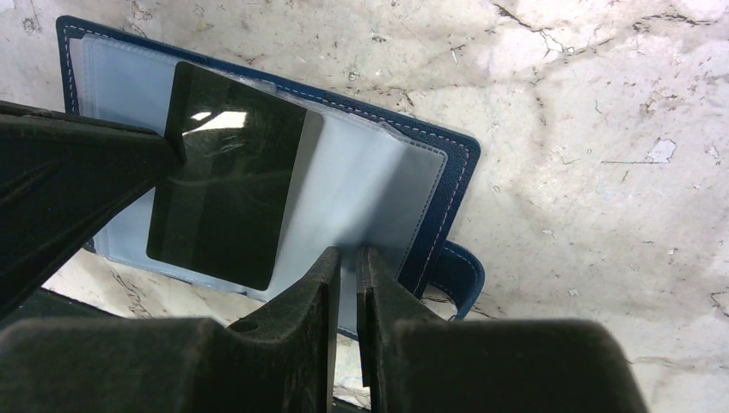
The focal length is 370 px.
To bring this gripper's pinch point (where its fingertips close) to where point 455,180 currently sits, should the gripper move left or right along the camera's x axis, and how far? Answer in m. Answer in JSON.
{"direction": "right", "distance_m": 0.038}

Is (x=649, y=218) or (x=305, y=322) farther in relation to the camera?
(x=649, y=218)

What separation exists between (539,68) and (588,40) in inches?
0.58

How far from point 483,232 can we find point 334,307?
6.4 centimetres

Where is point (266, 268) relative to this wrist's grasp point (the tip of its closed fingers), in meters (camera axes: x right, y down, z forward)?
(-0.036, 0.007, 0.011)

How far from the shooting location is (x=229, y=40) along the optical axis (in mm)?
133

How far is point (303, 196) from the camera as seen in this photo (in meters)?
0.144

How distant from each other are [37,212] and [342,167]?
0.094m

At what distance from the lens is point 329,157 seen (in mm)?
136

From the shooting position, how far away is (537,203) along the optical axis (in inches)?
5.21

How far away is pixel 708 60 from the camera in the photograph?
10.5 cm

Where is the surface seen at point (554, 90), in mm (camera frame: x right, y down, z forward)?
(59, -37, 117)

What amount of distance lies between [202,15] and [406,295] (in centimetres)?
12.0

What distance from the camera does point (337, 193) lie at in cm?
14.1

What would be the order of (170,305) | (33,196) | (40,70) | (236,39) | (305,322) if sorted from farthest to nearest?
(170,305) > (40,70) > (236,39) > (33,196) > (305,322)

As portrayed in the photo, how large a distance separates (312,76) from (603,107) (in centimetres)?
9.6

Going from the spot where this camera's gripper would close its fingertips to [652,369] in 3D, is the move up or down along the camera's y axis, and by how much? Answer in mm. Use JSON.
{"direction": "down", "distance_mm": 46}

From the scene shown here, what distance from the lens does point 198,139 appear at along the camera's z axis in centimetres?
13.7

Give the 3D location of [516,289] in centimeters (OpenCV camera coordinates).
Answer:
(5.9, 3.2, 14.8)

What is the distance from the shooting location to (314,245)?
6.00 inches

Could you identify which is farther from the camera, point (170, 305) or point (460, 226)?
point (170, 305)

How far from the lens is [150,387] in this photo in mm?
30

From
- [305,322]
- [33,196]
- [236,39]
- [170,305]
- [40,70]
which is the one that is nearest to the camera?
[305,322]

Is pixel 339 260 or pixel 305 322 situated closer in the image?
pixel 305 322

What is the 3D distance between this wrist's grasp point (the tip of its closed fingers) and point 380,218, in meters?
0.020

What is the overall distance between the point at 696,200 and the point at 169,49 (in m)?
0.191

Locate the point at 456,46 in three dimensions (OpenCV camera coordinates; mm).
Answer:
(28, -52, 118)
